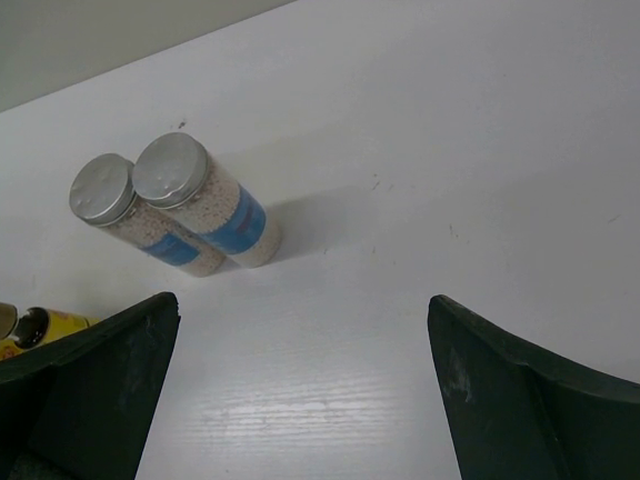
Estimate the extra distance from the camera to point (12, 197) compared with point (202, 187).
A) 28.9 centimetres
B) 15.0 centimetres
A)
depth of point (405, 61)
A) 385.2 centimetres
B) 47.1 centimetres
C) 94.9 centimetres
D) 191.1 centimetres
B)
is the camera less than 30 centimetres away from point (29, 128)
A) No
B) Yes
A)
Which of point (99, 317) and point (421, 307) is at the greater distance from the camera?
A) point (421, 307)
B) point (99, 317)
B)
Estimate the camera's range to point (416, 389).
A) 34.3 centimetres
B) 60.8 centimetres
A)
